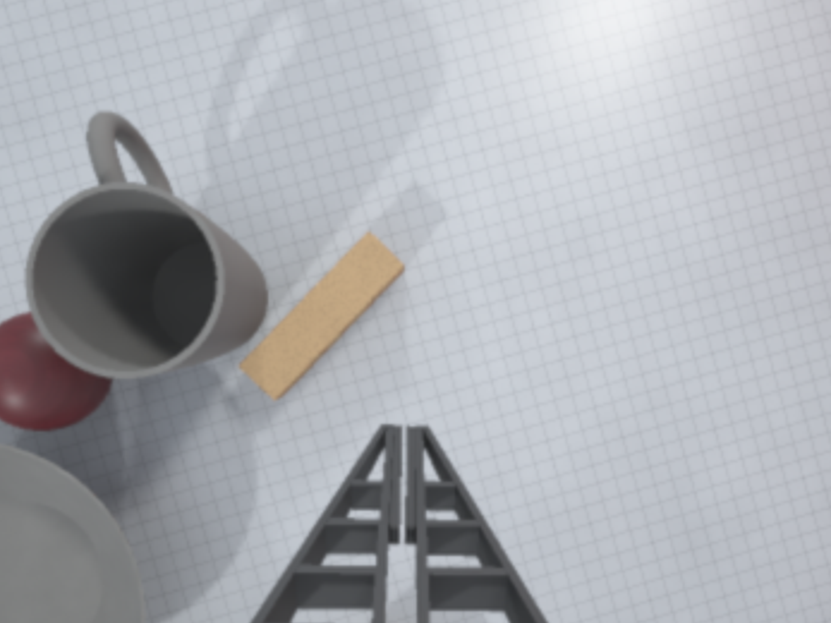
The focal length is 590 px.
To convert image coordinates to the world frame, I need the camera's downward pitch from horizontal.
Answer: 87 deg
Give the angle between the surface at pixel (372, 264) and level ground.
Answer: 0 deg
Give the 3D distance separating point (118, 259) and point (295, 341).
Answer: 8.7 cm
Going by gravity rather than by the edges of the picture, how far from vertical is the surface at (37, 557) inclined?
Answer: 90 deg
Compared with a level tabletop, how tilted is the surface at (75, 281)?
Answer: 88 deg
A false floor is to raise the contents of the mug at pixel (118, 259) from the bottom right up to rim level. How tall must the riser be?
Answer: 9.2 cm
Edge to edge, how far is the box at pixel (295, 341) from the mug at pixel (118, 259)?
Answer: 0.7 cm
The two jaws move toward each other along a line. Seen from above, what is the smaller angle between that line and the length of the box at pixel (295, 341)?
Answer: 47 deg
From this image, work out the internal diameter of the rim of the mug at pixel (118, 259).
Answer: 6.6 cm
